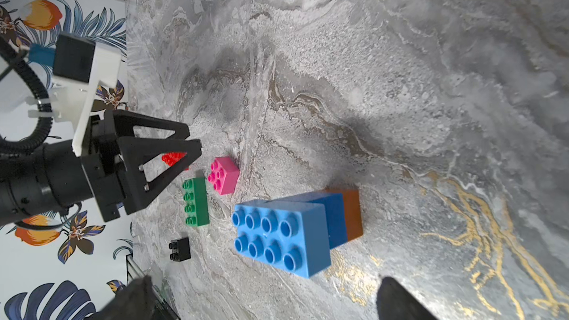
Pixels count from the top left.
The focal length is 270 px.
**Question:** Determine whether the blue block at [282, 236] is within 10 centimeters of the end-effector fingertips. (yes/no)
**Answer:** Yes.

